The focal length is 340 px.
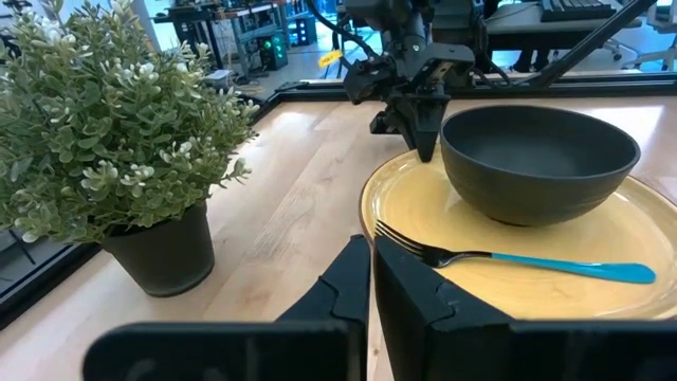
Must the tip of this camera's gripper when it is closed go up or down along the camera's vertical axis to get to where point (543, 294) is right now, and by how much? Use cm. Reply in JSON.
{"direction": "down", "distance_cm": 5.3}

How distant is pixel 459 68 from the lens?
36.3 cm

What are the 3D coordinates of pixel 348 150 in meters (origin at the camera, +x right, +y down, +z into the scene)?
(0.011, -0.061, 0.490)

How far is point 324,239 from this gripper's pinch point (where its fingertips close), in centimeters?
22.1

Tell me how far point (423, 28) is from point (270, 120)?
0.33 meters

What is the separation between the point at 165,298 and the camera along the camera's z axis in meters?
0.28

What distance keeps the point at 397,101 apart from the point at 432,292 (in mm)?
360

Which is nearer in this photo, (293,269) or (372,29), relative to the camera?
(293,269)

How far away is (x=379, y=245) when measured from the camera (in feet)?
0.32

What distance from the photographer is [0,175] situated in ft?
0.56

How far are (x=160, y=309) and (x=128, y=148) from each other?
0.480 feet

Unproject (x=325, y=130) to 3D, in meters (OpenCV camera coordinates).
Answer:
(-0.026, -0.104, 0.565)

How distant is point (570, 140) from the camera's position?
1.085 ft

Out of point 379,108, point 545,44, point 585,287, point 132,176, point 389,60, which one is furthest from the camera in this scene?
point 545,44

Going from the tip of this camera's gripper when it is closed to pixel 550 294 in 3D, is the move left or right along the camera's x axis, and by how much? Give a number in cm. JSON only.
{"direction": "right", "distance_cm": 14.0}

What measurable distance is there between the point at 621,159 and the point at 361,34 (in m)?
0.29

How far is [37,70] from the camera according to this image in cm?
17.7

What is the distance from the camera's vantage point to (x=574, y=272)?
0.26 m

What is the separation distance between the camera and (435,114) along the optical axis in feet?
1.31

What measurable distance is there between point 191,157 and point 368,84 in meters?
0.24

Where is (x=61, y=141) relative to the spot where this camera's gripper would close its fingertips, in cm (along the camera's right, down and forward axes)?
(-14.7, -4.5, 5.6)

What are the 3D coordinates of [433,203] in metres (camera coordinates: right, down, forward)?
(0.093, 0.010, 0.347)

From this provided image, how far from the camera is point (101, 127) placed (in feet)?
0.57

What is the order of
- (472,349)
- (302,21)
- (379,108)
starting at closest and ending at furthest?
(472,349), (379,108), (302,21)

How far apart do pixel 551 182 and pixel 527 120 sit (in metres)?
0.15

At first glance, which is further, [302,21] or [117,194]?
[302,21]

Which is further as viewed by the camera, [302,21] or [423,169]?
[302,21]
